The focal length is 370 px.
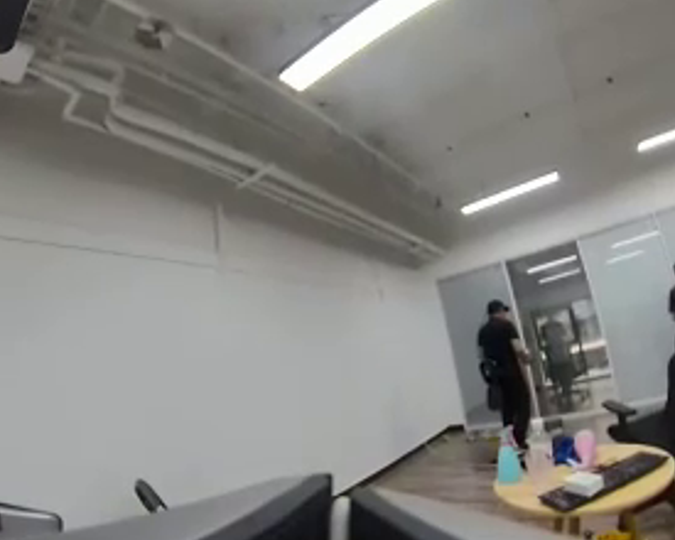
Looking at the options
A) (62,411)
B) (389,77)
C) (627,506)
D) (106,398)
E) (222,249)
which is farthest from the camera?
(389,77)

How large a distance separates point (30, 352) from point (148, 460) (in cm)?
92.7

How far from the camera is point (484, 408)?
4926 millimetres

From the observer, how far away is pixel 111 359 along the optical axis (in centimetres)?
198.0

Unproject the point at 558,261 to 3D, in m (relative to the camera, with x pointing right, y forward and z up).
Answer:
(3.047, 4.669, 0.147)

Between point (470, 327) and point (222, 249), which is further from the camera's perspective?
point (470, 327)

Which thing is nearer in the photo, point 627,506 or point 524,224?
point 627,506

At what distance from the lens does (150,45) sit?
1589mm

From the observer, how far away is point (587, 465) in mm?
999

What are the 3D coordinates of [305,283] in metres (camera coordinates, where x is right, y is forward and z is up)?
(-0.316, 3.635, -0.132)

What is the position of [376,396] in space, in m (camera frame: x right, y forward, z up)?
(0.438, 3.957, -1.407)

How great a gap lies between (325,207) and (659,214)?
4.286 metres

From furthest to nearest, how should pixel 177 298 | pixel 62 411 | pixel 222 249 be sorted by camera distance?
pixel 222 249 > pixel 177 298 > pixel 62 411

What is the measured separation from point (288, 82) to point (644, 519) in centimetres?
324.2

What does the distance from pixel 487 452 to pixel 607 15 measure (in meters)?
4.583

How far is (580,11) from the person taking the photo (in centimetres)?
258.1

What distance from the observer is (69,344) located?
1.812 m

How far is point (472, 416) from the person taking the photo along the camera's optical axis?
5032mm

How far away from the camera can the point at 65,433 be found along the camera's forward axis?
5.323 feet

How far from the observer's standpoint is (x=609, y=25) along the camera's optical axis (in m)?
2.701

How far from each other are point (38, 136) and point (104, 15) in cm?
86.9

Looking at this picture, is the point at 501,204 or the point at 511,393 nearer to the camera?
the point at 511,393

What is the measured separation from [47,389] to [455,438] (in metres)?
4.691
